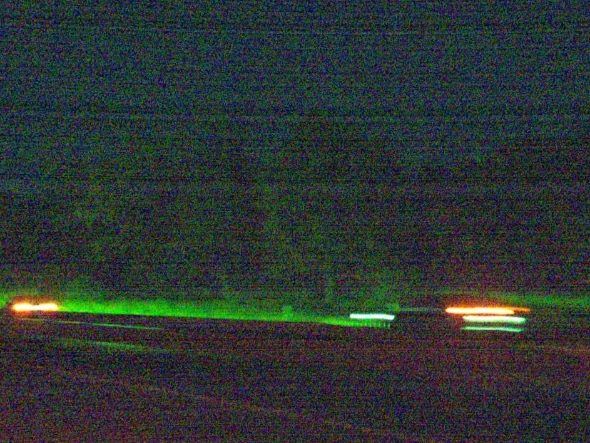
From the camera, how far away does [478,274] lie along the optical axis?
4897 centimetres

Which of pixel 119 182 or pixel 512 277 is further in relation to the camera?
pixel 119 182

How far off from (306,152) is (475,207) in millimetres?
12184

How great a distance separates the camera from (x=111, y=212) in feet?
195

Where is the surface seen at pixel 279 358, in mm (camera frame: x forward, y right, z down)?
(8458, -204, 1801)

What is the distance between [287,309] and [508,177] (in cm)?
1857

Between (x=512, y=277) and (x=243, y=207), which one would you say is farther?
(x=243, y=207)

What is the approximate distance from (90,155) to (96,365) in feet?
193

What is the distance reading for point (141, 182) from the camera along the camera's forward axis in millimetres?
62855

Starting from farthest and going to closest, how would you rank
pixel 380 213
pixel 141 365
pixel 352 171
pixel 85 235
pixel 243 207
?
pixel 85 235
pixel 243 207
pixel 380 213
pixel 352 171
pixel 141 365

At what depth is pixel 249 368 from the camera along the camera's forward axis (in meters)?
11.2

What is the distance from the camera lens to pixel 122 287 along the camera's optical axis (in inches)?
2855

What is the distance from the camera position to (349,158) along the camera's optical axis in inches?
1718

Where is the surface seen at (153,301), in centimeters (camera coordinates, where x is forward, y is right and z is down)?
(5679, -1230, 696)

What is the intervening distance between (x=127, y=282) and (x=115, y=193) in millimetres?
15511

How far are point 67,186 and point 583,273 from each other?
62600 millimetres

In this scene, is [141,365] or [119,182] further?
[119,182]

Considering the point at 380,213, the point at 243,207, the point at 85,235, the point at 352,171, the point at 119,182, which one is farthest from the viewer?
the point at 85,235

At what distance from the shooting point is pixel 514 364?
594 cm

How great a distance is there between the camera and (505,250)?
47.3m

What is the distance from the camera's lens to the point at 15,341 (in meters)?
18.2

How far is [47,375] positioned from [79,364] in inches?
47.4

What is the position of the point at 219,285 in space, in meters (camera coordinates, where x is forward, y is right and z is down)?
(60.57, -7.04, 5.97)
